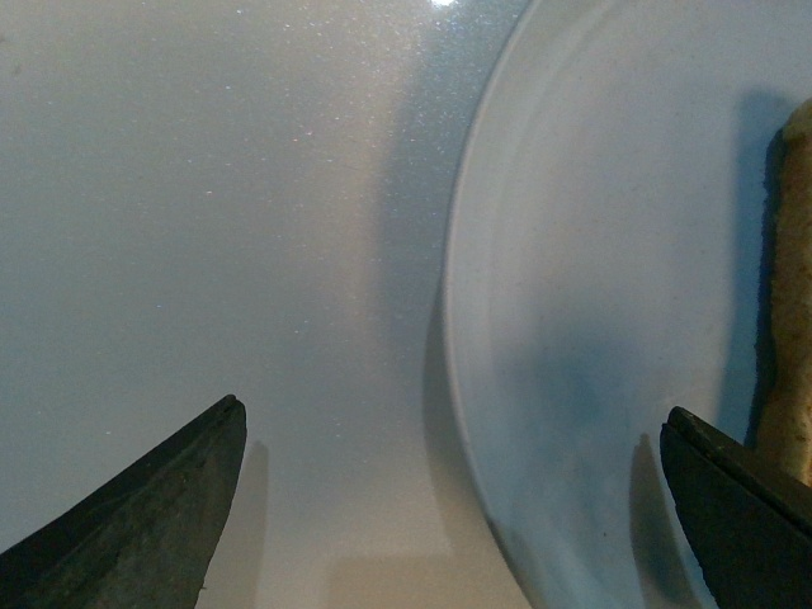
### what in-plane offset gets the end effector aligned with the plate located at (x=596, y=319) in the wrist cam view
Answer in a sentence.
For a straight-on approach to the plate located at (x=596, y=319), shift the end effector 1.3 inches right and 0.5 inches up.

